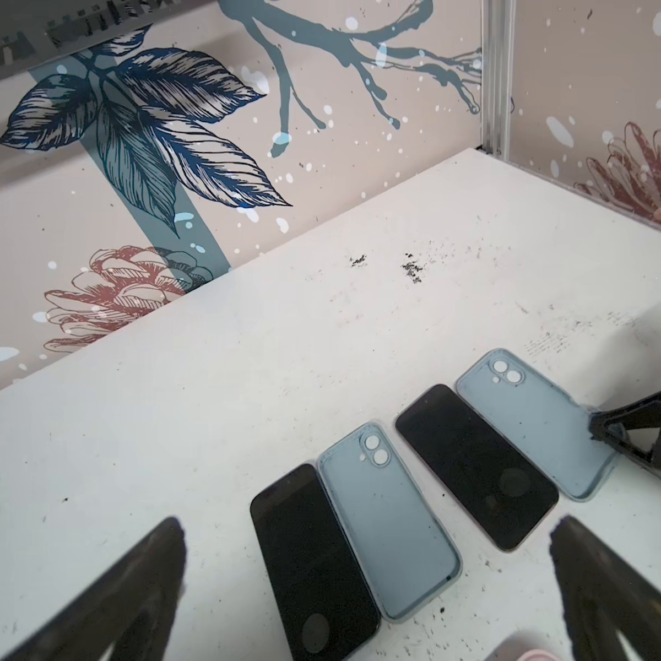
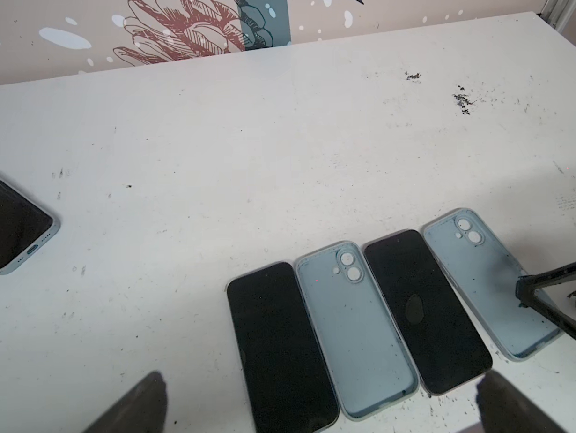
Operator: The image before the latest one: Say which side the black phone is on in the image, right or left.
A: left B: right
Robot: B: right
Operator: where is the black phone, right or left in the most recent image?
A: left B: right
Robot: B: right
